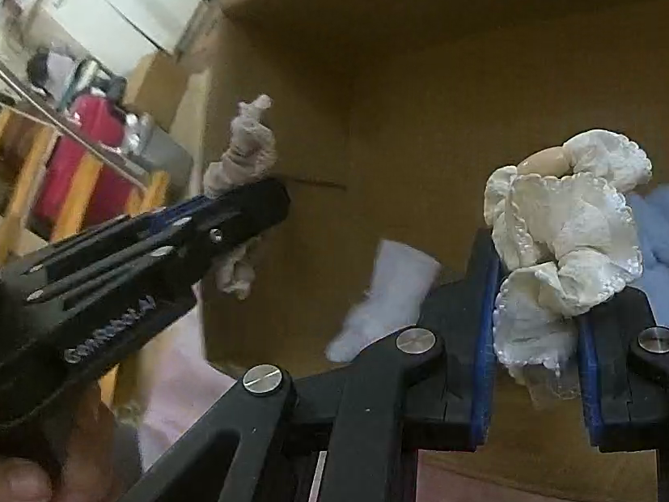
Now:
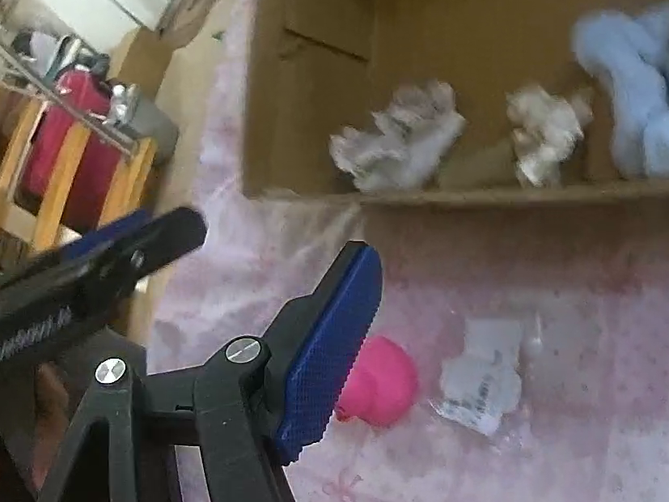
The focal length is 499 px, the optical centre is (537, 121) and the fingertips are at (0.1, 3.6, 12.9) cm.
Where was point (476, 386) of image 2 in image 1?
out of view
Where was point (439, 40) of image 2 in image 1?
[427, 176]
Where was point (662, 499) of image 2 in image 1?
out of view
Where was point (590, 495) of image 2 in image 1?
out of view
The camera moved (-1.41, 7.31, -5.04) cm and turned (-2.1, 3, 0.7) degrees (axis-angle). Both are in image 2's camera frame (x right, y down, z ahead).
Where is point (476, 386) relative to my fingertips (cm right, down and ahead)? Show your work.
Match in image 1: out of view, so can't triangulate
Depth ≈ 21.2 cm
Right of the camera ≈ -2.9 cm
Down from the camera ≈ 12.6 cm
From the fingertips = (right, down, depth) − fingertips = (-2.9, 12.6, 21.2) − (0.1, 3.6, 12.9) = (-3.0, 9.0, 8.3) cm
Between the fingers? no
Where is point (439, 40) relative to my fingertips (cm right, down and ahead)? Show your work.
Match in image 1: (427, 176)
Lens distortion: small
Without the rotation = (427, 176) rotated by (2.1, -3, -0.7) degrees = (400, 160)
Shift in y = 160 − 40 = 120 px
Pixels from centre = 160 − 121 = 39 px
Depth = (focal length × move down − pixels from centre × move ahead) ÷ shift = (499 × 7.31 − 39 × (-5.04)) ÷ 120 = (3647.69 − (-196.56)) ÷ 120 = 3844.25 ÷ 120 = 32.0 cm
Right of the camera ≈ -6.5 cm
Down from the camera ≈ -5.3 cm
From the fingertips = (right, down, depth) − fingertips = (-6.5, -5.3, 32.0) − (0.1, 3.6, 12.9) = (-6.6, -8.9, 19.1) cm
Between the fingers? no
